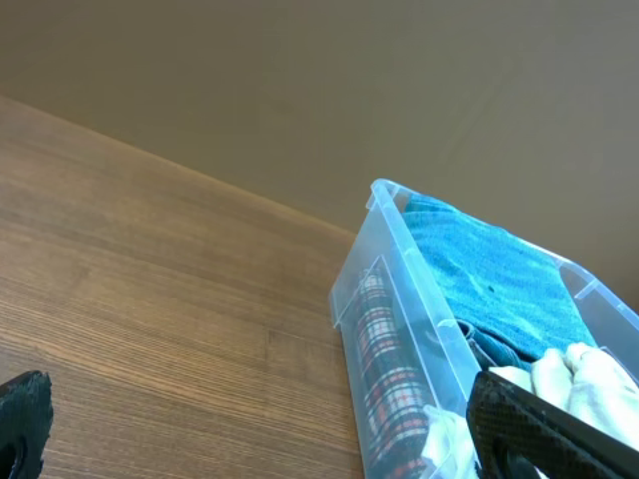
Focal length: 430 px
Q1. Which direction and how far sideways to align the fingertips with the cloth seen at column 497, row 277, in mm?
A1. right by 222 mm

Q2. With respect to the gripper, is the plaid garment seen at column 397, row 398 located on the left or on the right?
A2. right

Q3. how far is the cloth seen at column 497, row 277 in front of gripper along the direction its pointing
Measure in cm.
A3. about 28.1 cm

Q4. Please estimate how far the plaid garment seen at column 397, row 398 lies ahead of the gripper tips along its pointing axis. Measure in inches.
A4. about 5.7 in

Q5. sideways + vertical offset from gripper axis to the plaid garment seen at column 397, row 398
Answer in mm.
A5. right by 92 mm, down by 152 mm

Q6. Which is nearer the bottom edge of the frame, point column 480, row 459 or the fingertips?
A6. point column 480, row 459

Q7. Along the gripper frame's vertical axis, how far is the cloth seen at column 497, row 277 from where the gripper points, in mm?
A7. down by 138 mm

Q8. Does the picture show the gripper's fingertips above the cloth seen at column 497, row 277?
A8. no

